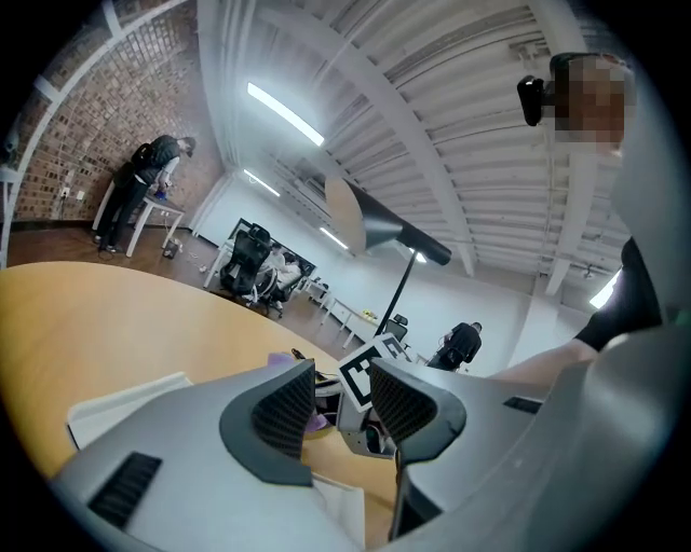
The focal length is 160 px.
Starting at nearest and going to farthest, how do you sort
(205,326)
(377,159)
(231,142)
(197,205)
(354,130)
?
(205,326) → (354,130) → (377,159) → (231,142) → (197,205)

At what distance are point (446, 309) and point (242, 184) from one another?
615.5 centimetres

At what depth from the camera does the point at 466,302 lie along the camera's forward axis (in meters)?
2.89

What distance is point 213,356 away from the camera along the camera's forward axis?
0.27 meters

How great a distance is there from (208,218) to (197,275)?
2873 millimetres

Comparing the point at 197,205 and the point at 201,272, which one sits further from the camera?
the point at 197,205

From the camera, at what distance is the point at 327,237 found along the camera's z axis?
4.59 meters

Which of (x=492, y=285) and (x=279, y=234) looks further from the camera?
(x=279, y=234)

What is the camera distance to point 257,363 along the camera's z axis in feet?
1.14

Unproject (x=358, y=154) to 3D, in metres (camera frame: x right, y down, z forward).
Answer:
(0.244, -1.880, 2.207)

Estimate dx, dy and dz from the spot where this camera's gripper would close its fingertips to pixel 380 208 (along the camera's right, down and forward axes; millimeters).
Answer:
(53, -162, 144)

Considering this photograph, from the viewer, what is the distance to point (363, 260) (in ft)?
15.41

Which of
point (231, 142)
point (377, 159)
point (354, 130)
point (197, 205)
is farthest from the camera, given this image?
point (197, 205)

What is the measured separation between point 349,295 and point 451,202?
11.249ft

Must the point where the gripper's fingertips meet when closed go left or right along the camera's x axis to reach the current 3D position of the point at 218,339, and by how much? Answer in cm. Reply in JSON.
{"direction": "left", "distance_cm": 31.7}

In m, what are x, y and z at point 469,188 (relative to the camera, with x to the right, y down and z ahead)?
(1.669, -1.155, 1.701)

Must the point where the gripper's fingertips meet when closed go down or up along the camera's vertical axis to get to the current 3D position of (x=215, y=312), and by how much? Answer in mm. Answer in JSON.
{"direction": "down", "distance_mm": 63}

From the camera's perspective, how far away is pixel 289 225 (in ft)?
14.79

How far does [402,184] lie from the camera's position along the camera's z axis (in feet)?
7.83

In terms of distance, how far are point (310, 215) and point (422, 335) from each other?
436.7cm

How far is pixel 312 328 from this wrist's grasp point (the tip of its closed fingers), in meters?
3.26

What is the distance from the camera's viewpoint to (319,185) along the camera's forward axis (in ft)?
11.03

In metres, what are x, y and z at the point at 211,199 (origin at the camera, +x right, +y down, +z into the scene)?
(-3.758, -2.137, 3.656)

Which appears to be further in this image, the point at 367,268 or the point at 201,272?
the point at 367,268

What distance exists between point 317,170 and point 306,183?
1.315ft

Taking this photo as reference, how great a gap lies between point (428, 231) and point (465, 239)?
2.803ft

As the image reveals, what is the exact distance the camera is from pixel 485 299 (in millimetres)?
2651
